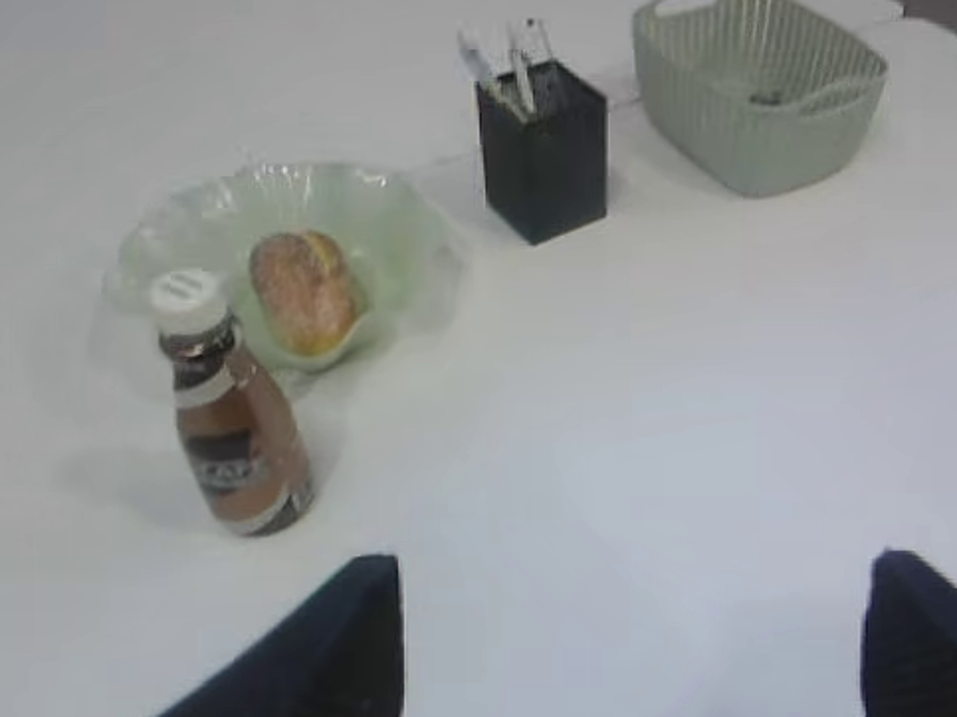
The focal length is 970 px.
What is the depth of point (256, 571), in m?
0.54
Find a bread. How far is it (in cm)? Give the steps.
Pixel: (300, 274)
Edges: (261, 307), (349, 275)
Size in the image = √((349 - 261)² + (307 - 275)²) = 94 px
Real size ≈ 5.8 cm
Distance = focal length · real size / size in the image = 970 · 5.8 / 94 = 59.9 cm
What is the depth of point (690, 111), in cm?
80.3
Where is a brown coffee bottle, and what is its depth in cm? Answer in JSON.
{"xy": [238, 428], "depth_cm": 49.8}
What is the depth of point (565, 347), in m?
0.67
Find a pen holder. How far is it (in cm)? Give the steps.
Pixel: (545, 155)
Edges: (538, 67), (554, 236)
Size in the image = √((554 - 538)² + (236 - 67)²) = 170 px
Real size ≈ 12.7 cm
Distance = focal length · real size / size in the image = 970 · 12.7 / 170 = 72.5 cm
